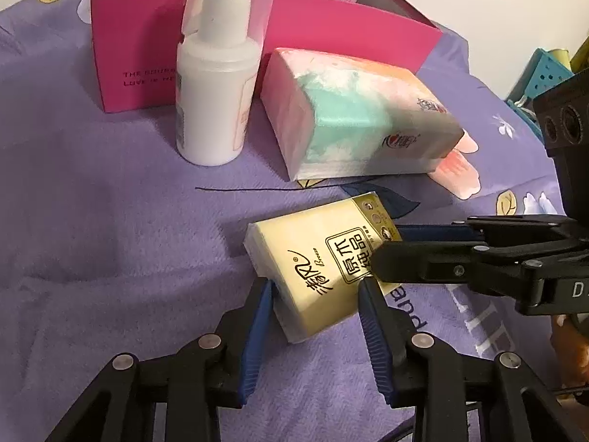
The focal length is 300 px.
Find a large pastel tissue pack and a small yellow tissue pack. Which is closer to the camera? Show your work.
Large pastel tissue pack: pixel (363, 125), depth ≈ 15.8 cm
Small yellow tissue pack: pixel (315, 255), depth ≈ 12.7 cm
Comparison: 12.7 < 15.8
Answer: small yellow tissue pack
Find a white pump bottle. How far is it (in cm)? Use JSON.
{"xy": [213, 101], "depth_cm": 13.7}
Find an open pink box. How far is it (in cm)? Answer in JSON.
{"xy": [315, 14], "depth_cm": 17.4}
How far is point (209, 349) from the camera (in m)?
0.075
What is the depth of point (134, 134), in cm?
16.9
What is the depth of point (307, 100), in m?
0.153
